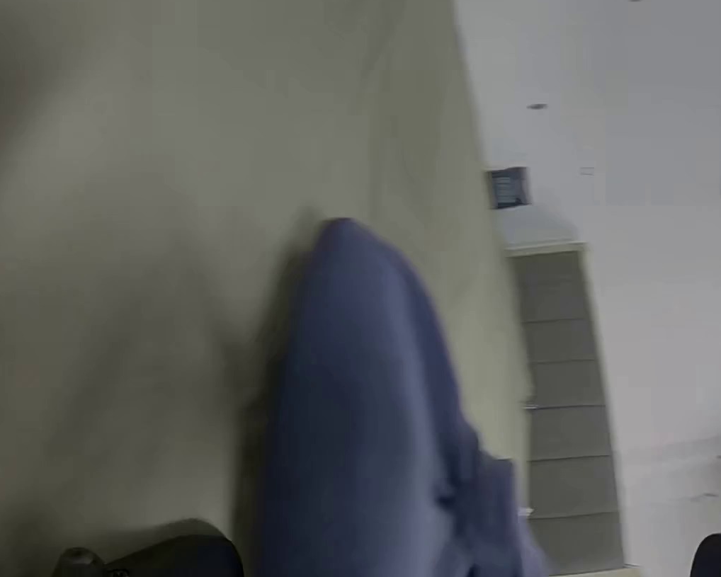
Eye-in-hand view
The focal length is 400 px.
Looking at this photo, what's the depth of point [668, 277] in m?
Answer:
Roughly 1.43 m.
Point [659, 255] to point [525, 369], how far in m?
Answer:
Roughly 0.86 m.
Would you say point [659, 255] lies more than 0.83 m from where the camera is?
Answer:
Yes.
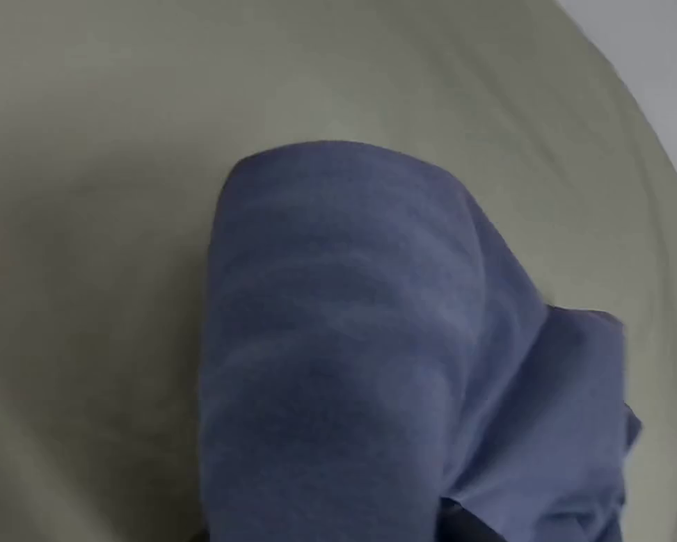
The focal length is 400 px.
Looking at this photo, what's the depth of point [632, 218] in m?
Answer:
Roughly 0.39 m.
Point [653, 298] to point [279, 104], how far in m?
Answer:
Roughly 0.44 m.
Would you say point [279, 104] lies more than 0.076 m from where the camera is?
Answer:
Yes.
